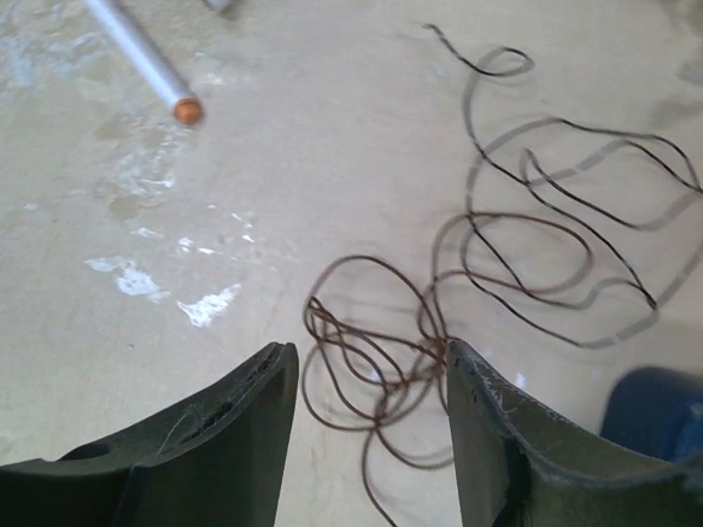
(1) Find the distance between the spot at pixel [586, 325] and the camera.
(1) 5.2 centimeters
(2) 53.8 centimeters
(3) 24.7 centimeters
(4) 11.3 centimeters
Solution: (3)
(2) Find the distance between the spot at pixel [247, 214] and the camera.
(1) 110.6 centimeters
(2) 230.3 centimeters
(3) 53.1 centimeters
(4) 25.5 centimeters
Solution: (4)
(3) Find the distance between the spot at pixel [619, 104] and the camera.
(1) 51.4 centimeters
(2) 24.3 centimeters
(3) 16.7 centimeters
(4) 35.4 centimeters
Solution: (2)
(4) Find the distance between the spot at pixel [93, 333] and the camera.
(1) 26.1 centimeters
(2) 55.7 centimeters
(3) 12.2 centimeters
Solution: (1)
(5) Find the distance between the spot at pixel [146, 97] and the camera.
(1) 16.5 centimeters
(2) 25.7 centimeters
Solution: (2)
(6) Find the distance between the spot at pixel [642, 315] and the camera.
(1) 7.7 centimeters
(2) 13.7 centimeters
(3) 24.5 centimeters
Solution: (3)
